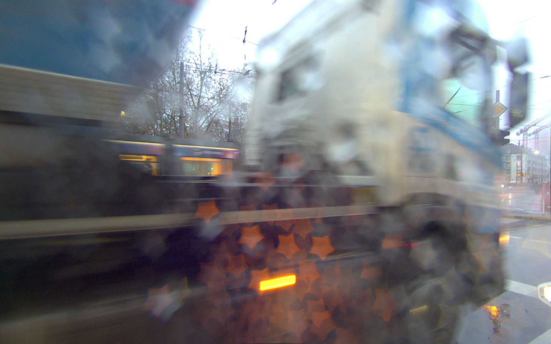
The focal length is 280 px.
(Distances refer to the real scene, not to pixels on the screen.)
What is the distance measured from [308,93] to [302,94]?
7 centimetres

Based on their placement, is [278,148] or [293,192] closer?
[293,192]

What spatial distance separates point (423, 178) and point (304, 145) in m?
0.89

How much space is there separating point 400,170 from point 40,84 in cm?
203

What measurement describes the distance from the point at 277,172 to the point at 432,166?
1183 mm

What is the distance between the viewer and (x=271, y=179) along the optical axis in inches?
93.0

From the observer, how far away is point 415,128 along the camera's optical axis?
1963 mm

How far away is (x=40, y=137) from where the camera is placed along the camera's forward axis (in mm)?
1729

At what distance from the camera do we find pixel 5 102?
121 centimetres

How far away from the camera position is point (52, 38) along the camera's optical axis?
1.17 metres

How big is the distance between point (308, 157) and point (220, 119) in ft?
6.04

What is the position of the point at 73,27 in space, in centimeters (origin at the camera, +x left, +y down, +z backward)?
(89, -62, -124)

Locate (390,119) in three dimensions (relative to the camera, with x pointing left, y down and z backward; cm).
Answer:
(-67, -32, -169)

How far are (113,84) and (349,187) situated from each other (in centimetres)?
248

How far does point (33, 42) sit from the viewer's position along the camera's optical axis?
3.63ft

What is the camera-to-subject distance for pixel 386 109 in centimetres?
162

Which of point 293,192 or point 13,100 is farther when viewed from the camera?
point 293,192

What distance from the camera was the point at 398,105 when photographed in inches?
71.0

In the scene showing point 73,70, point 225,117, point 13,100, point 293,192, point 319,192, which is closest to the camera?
point 13,100

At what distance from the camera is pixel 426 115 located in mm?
2044

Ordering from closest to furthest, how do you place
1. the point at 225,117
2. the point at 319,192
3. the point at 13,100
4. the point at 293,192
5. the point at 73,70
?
the point at 13,100
the point at 73,70
the point at 319,192
the point at 293,192
the point at 225,117

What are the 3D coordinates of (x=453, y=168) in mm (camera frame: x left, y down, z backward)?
(-1407, -40, -2256)

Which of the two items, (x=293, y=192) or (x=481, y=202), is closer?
(x=293, y=192)
